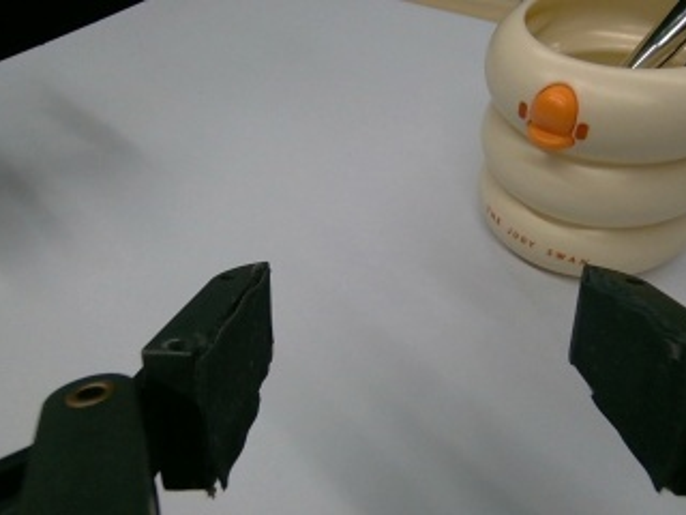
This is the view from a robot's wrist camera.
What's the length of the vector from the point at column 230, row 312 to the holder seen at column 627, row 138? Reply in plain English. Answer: The straight-line distance between the point at column 230, row 312 and the holder seen at column 627, row 138 is 13.5 cm.
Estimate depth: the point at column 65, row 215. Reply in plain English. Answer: As far as I can tell, the point at column 65, row 215 is 30.3 cm from the camera.
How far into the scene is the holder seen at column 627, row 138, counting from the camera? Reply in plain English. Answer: The distance between the camera and the holder seen at column 627, row 138 comes out to 14.3 cm.
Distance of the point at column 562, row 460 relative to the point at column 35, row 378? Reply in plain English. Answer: Between the point at column 35, row 378 and the point at column 562, row 460, the distance is 23.0 cm.
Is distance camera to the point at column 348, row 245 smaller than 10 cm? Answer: No.
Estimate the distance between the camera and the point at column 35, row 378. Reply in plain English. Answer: As far as I can tell, the point at column 35, row 378 is 22.5 cm from the camera.
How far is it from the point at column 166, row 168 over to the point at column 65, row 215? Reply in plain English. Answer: The distance of the point at column 166, row 168 from the point at column 65, row 215 is about 6.7 cm.
